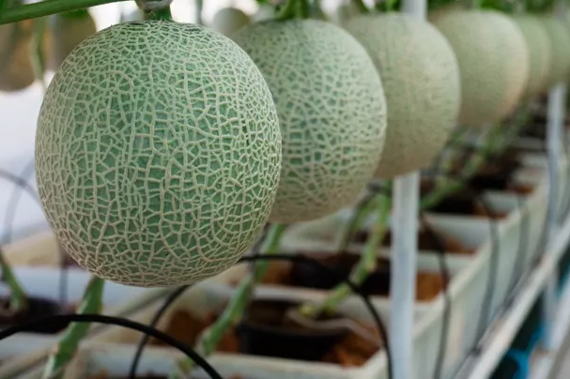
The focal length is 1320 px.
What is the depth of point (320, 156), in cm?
80.8
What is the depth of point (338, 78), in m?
0.82
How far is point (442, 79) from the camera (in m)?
0.93
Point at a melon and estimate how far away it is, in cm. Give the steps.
Position in the image: (158, 154)
Opposite edges: (152, 285), (161, 21)
Size in pixels = sqrt((161 - 152)**2 + (285 - 21)**2) = 264 px
Real size ~ 14.0 cm
Depth = focal length * real size / size in pixels = 1320 * 14.0 / 264 = 70.0 cm
